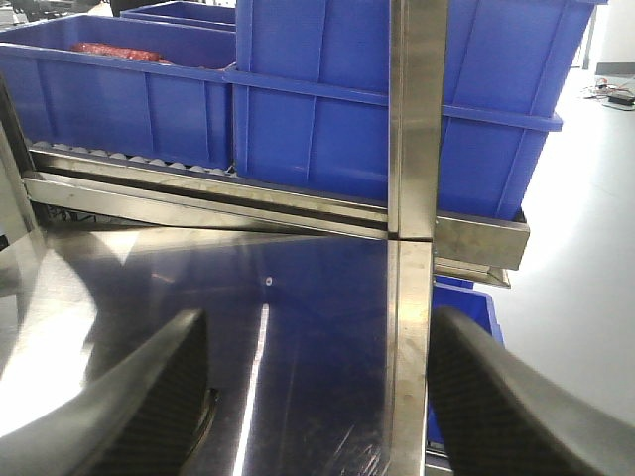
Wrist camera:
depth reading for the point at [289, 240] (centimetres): 69
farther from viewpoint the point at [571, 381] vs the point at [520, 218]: point at [571, 381]
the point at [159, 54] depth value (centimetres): 110
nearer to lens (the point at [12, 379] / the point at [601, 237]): point at [12, 379]
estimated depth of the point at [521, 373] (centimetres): 9
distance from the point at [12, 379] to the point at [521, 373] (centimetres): 52
